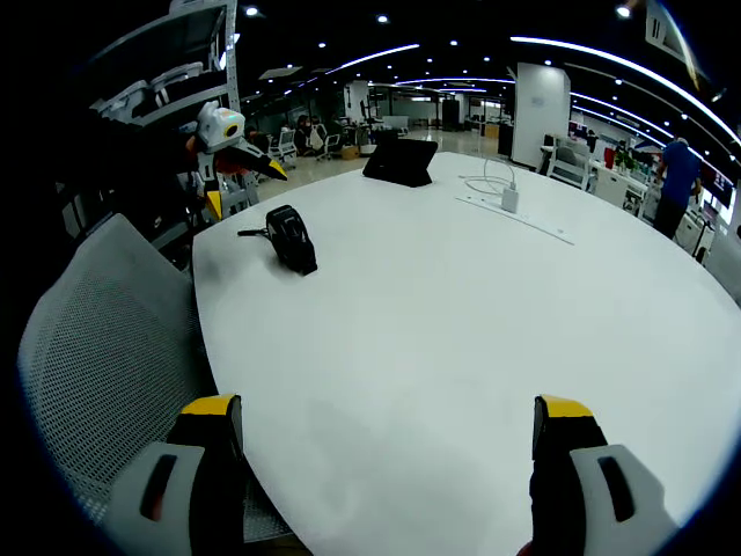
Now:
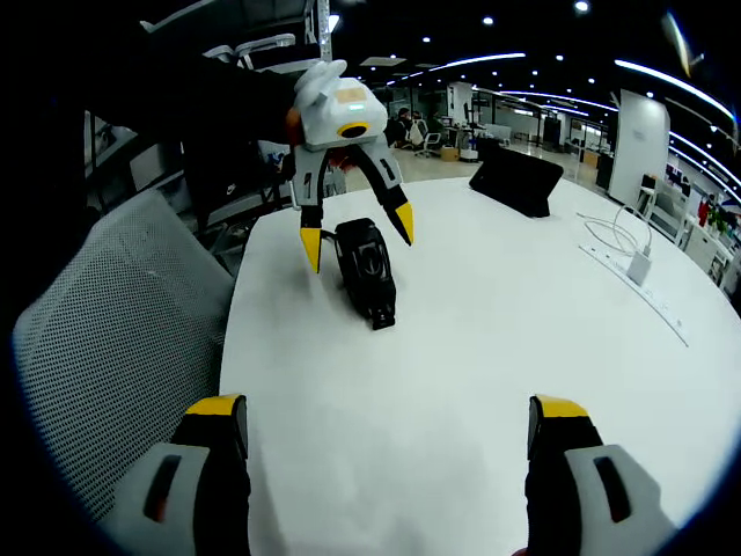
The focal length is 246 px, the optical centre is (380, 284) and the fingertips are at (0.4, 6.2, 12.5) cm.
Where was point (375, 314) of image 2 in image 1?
[303, 265]
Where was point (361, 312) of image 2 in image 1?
[293, 268]
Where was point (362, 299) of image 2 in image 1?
[292, 258]
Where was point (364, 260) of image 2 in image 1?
[289, 228]
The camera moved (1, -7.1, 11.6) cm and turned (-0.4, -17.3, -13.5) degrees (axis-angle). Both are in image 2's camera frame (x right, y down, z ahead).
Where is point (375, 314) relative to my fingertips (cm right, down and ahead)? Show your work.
Match in image 1: (303, 265)
Lens distortion: small
With the camera's turn undone = (303, 265) rotated by (0.4, 17.3, 13.5) degrees = (385, 256)
Shift in y = 256 - 314 = -58 px
Pixels from centre = 256 - 284 = -28 px
Depth = (focal length · move down - pixels from centre · move ahead) / shift = (246 · (-7.1) - (-28) · 11.6) / (-58) = (-1746.6 - (-324.8)) / (-58) = -1421.8 / (-58) = 24.5 cm
Right of the camera = (x - centre x) · depth / focal length = (375 - 380) · 24.5 / 246 = -0.5 cm
Down from the camera = (y - centre y) · depth / focal length = (314 - 284) · 24.5 / 246 = 3.0 cm
From the fingertips = (right, down, depth) - fingertips = (-0.5, 3.0, 24.5) - (0.4, 6.2, 12.5) = (-0.9, -3.2, 12.0) cm
Between the fingers? no
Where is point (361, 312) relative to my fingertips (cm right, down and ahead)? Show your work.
Match in image 1: (293, 268)
Lens distortion: small
With the camera's turn undone = (293, 268) rotated by (0.4, 17.3, 13.5) degrees = (376, 257)
Shift in y = 257 - 312 = -55 px
Pixels from centre = 257 - 284 = -27 px
Depth = (focal length · move down - pixels from centre · move ahead) / shift = (246 · (-7.1) - (-27) · 11.6) / (-55) = (-1746.6 - (-313.2)) / (-55) = -1433.4 / (-55) = 26.1 cm
Right of the camera = (x - centre x) · depth / focal length = (361 - 380) · 26.1 / 246 = -2.0 cm
Down from the camera = (y - centre y) · depth / focal length = (312 - 284) · 26.1 / 246 = 3.0 cm
From the fingertips = (right, down, depth) - fingertips = (-2.0, 3.0, 26.1) - (0.4, 6.2, 12.5) = (-2.4, -3.2, 13.6) cm
Between the fingers? no
